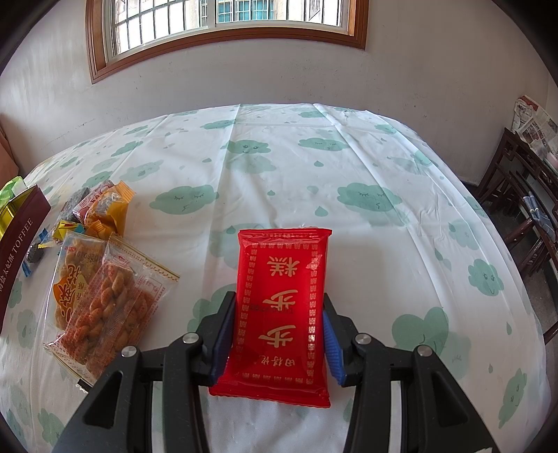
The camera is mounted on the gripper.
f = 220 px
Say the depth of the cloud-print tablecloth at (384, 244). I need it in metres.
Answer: 0.159 m
